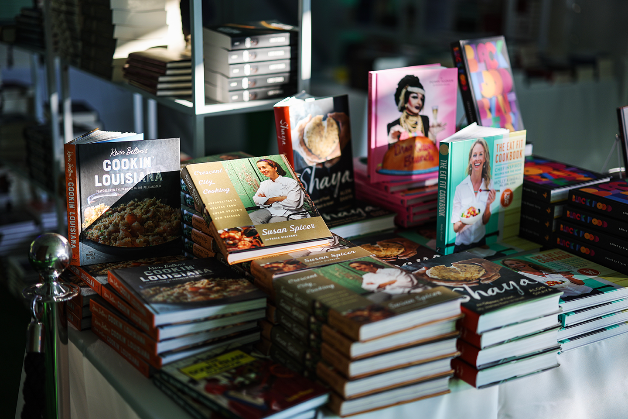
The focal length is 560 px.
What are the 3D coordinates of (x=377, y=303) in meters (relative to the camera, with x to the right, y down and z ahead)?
(0.11, 0.16, 0.94)

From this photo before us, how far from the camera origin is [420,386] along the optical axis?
0.97 meters

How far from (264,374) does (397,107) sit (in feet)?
3.11

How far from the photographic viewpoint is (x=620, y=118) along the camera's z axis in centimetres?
157

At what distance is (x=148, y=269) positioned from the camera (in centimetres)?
115

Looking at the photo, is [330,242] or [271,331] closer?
[271,331]

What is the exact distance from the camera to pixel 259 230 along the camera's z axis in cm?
121

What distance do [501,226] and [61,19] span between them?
6.20 feet

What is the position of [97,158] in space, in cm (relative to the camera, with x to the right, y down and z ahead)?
(-49, -12, 127)

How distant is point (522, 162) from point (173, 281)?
3.29 feet

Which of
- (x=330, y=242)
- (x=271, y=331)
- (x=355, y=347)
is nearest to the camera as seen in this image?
(x=355, y=347)

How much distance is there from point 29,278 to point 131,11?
155cm

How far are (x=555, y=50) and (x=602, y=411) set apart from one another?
422cm

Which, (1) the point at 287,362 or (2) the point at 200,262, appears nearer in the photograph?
(1) the point at 287,362

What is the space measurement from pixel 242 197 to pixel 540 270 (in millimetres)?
720

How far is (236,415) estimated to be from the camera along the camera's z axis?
85 centimetres

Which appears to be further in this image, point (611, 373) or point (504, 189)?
point (504, 189)

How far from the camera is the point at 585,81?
4125 millimetres

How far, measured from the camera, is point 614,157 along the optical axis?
2.16 meters

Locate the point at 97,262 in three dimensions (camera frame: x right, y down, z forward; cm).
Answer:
(-50, 12, 129)

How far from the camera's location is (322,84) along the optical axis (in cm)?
488

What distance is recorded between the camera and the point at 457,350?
1044mm

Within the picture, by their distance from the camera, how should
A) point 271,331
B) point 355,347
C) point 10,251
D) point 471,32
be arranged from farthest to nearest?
1. point 471,32
2. point 10,251
3. point 271,331
4. point 355,347
